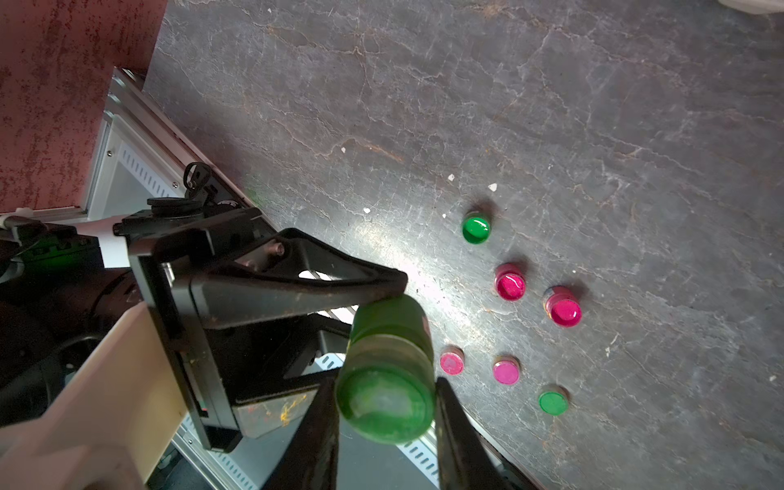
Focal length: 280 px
[INFO] Euclidean distance to the lid @ 452,362 from fingertips: 0.30 m
